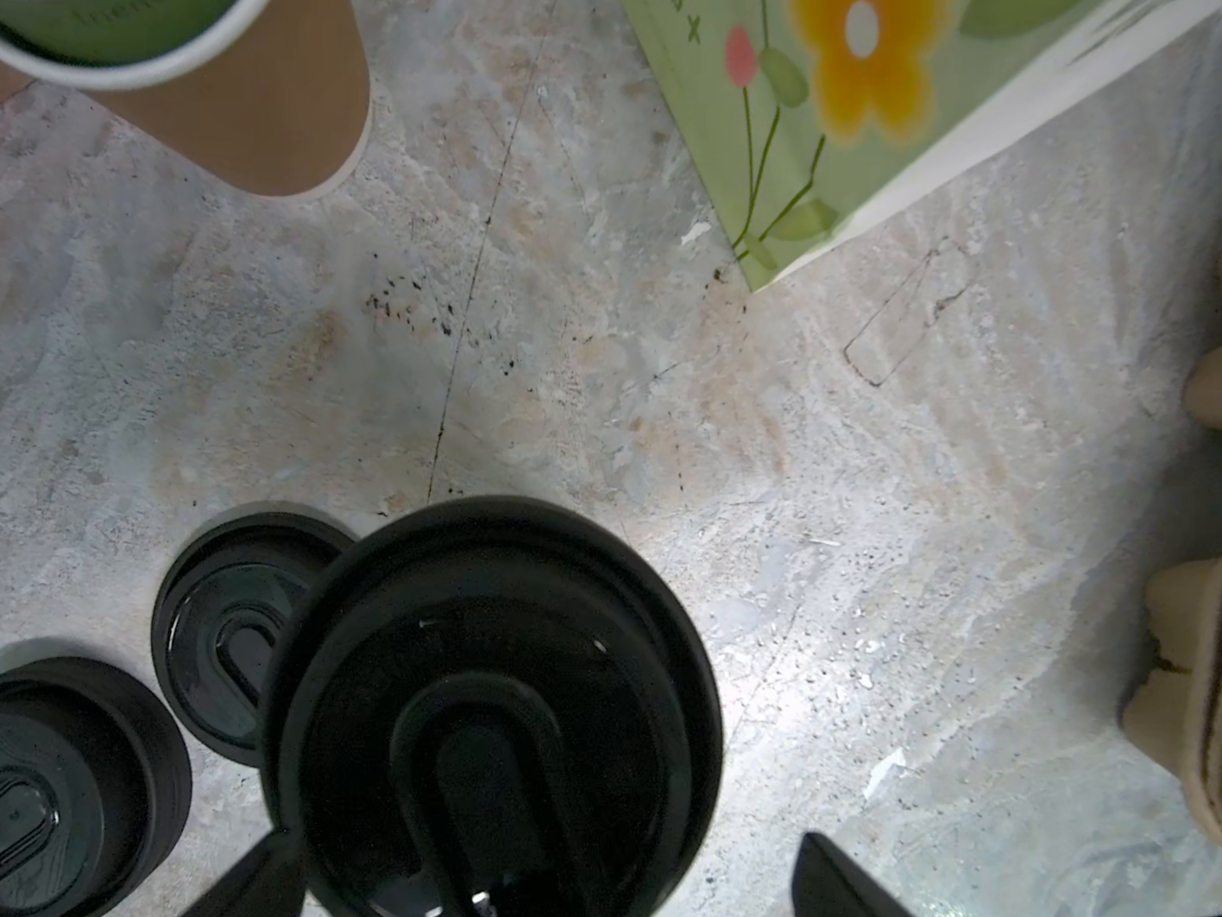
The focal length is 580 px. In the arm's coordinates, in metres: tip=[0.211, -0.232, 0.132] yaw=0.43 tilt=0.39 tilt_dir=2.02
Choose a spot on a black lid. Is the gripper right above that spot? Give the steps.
Black lid: pixel (244, 572)
Spot straight below the gripper: (540, 851)
Offset right in the image ≈ -0.100 m
Offset up in the image ≈ 0.028 m
Image right, in the arm's axes = (cos(yaw), sin(yaw)) = (cos(0.43), sin(0.43)) = (0.909, 0.417)
Image up, in the arm's axes = (-sin(yaw), cos(yaw)) = (-0.417, 0.909)
Move = offset right × image right + offset up × image up = -0.100 × (0.909, 0.417) + 0.028 × (-0.417, 0.909) = (-0.103, -0.016) m
New position = tip + move = (0.211, -0.232) + (-0.103, -0.016) = (0.108, -0.248) m
Length of the move = √((-0.103)² + (-0.016)²) = 0.104 m
Lined up (within 0.02 m)? 0.104 ≥ 0.02, so no
